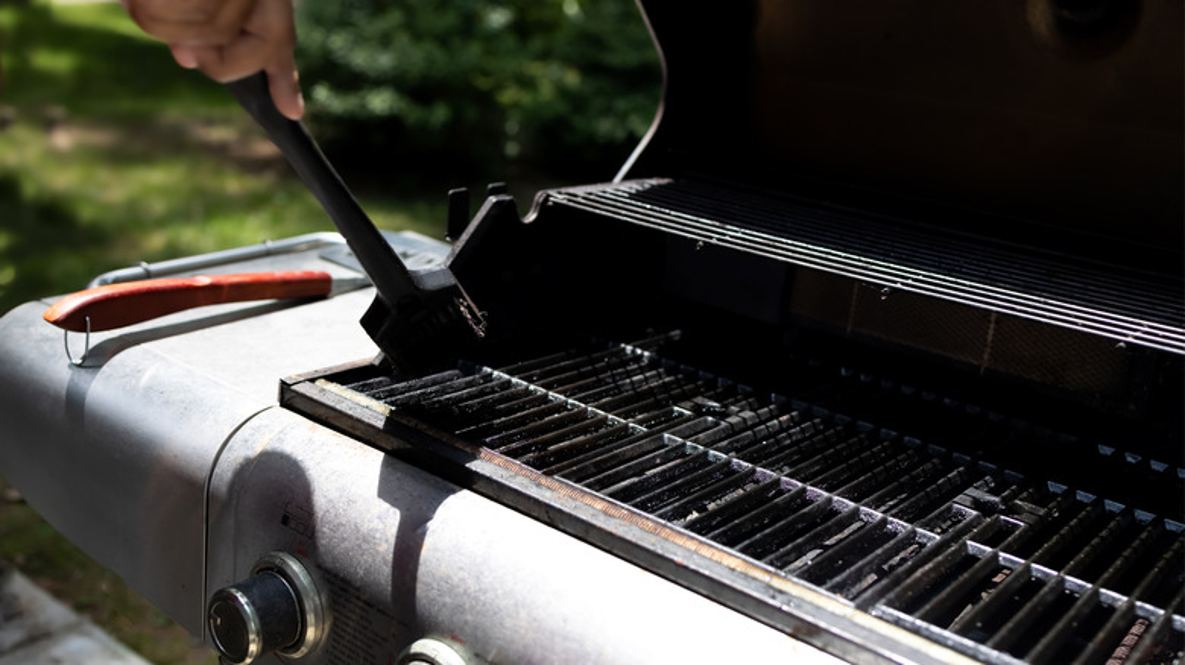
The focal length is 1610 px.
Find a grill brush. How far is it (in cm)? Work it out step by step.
Location: (403, 293)
Edge pixels: (245, 81), (451, 360)
Apparent size = √((451 - 245)² + (360 - 81)²) = 347 px
Real size ≈ 20.9 cm
Depth = focal length · real size / apparent size = 1610 · 20.9 / 347 = 97.0 cm
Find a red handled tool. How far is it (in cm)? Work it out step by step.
Location: (186, 295)
Edge pixels: (43, 316), (368, 280)
Apparent size = √((368 - 43)² + (316 - 280)²) = 327 px
Real size ≈ 23.4 cm
Depth = focal length · real size / apparent size = 1610 · 23.4 / 327 = 115.2 cm
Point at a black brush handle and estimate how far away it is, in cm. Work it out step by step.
Location: (327, 190)
Edge pixels: (245, 81), (406, 293)
Apparent size = √((406 - 245)² + (293 - 81)²) = 266 px
Real size ≈ 15.0 cm
Depth = focal length · real size / apparent size = 1610 · 15.0 / 266 = 90.8 cm
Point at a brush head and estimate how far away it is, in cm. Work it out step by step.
Location: (426, 324)
Edge pixels: (372, 339), (477, 308)
Apparent size = √((477 - 372)² + (339 - 308)²) = 109 px
Real size ≈ 6.7 cm
Depth = focal length · real size / apparent size = 1610 · 6.7 / 109 = 99.0 cm
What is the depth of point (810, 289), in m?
1.14
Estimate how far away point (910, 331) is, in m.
1.09
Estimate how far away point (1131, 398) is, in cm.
96.7
